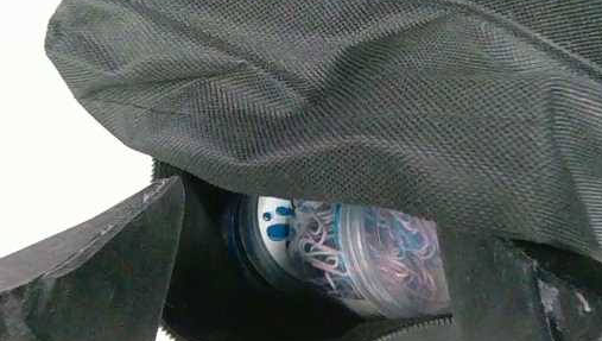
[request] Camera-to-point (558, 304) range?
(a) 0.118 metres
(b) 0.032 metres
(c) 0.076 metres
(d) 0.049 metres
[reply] (c) 0.076 metres
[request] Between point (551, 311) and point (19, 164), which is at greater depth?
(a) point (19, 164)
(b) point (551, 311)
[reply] (a) point (19, 164)
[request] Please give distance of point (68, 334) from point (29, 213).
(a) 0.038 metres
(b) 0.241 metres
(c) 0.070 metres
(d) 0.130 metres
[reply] (b) 0.241 metres
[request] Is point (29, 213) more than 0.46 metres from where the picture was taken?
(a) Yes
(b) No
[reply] (b) No
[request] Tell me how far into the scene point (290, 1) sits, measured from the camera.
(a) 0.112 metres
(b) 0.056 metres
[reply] (a) 0.112 metres
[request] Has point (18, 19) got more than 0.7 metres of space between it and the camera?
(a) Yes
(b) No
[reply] (b) No
